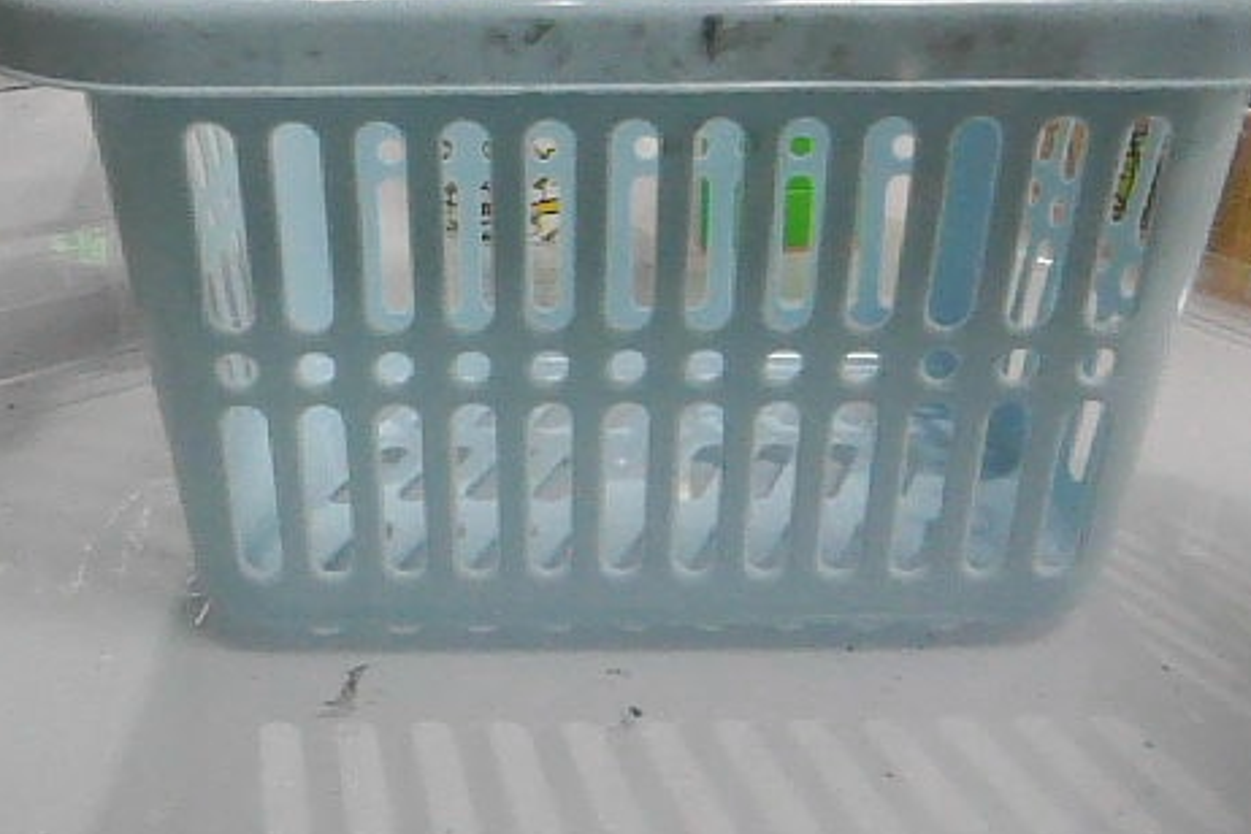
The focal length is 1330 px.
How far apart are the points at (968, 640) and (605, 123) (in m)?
0.186
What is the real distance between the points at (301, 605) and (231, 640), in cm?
3.2
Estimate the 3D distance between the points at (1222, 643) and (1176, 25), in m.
0.189
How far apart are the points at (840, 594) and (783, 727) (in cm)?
3.9
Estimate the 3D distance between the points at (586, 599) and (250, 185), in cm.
14.2
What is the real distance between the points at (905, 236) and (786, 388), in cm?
4.7
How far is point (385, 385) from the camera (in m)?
0.328
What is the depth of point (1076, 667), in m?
0.361
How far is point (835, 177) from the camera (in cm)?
30.1
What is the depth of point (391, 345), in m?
0.322
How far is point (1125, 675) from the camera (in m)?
0.358
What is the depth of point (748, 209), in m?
0.306
